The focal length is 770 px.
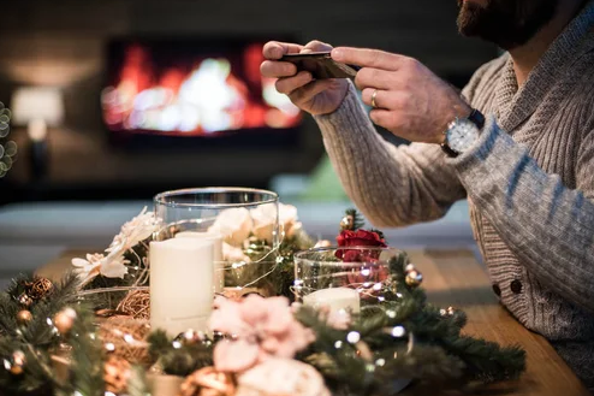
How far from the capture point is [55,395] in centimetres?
71

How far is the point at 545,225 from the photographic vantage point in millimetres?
1053

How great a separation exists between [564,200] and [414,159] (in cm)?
57

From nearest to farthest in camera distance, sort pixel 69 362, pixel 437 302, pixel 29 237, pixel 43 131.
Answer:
pixel 69 362 < pixel 437 302 < pixel 29 237 < pixel 43 131

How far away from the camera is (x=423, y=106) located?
3.59 ft

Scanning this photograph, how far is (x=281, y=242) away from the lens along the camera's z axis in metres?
1.14

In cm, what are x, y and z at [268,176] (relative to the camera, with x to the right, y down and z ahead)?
(-22, -17, 600)

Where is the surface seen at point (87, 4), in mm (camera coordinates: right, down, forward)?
(-1623, -1498, 5944)

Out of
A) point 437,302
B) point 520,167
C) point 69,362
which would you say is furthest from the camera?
point 437,302

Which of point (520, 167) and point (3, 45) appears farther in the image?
point (3, 45)

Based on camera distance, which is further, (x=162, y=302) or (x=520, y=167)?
(x=520, y=167)

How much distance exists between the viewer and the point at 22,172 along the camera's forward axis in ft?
19.7

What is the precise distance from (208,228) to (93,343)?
343 mm

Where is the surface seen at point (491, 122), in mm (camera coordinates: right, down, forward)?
(262, -102, 1052)

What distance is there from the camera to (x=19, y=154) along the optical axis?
599cm

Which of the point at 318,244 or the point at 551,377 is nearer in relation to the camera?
the point at 551,377

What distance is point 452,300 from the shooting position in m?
1.27

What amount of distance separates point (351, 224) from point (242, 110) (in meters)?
4.72

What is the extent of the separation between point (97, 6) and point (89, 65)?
0.46 metres

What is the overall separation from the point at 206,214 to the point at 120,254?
0.12 metres

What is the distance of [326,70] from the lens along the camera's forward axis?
1.29 m

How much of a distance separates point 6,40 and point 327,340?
5.89 meters

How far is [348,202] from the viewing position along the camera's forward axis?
3411mm
